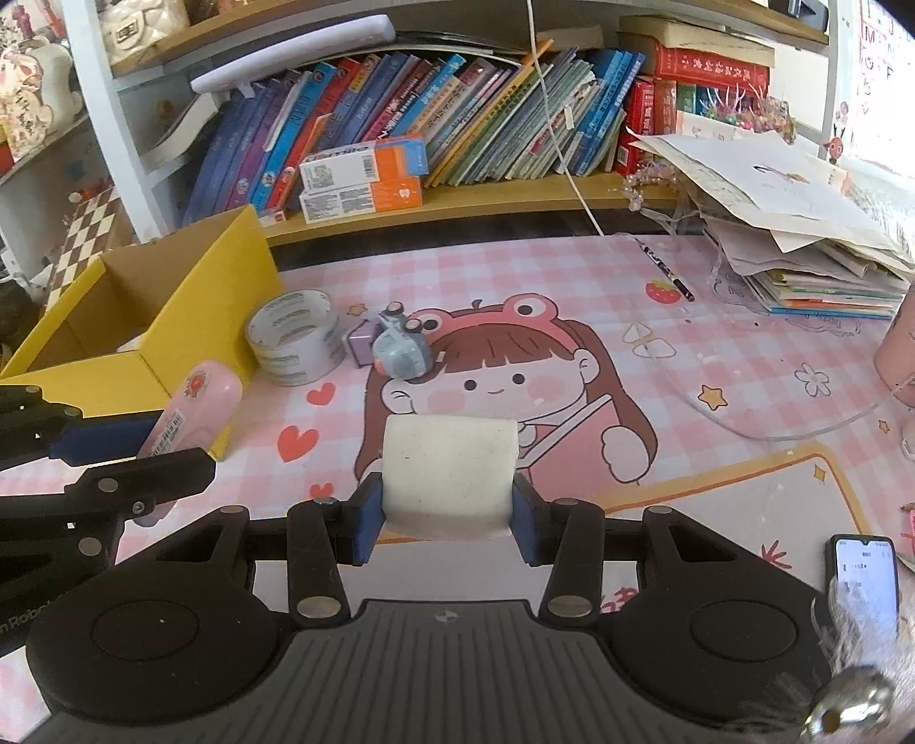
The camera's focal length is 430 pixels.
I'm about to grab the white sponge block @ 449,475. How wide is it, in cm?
4.3 centimetres
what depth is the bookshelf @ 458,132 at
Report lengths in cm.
45.9 centimetres
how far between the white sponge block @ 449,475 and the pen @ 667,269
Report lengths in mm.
382 millimetres
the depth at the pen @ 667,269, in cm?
39.9 centimetres
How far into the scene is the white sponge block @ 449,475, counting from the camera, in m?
0.138 metres
